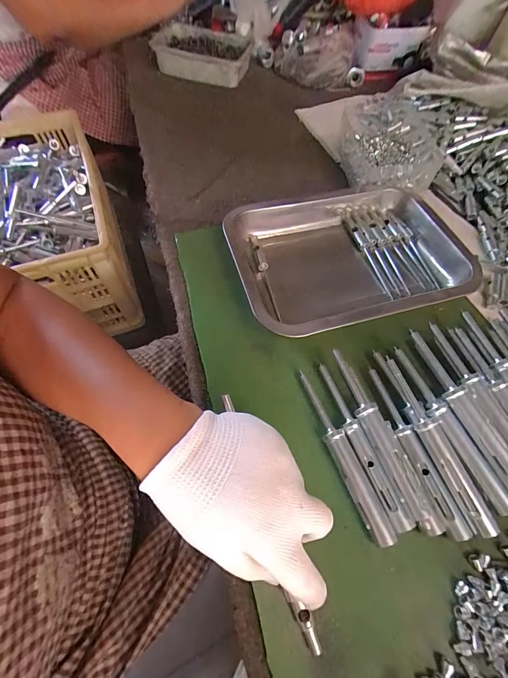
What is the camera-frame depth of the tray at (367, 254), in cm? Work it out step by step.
Opposite edges: (240, 280), (449, 228)
Real size parallel to the image plane ~ 24.9 cm
Apparent size = sqrt((449 - 240)**2 + (280 - 228)**2) = 215 px
Focal length ~ 310 px
Distance from the camera = focal length * real size / apparent size = 310 * 24.9 / 215 = 35.9 cm
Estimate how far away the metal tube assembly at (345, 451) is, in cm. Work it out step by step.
Opposite edges: (302, 372), (388, 546)
Real size parallel to the image plane ~ 16.4 cm
Apparent size = sqrt((388 - 302)**2 + (546 - 372)**2) = 194 px
Distance from the camera = focal length * real size / apparent size = 310 * 16.4 / 194 = 26.2 cm
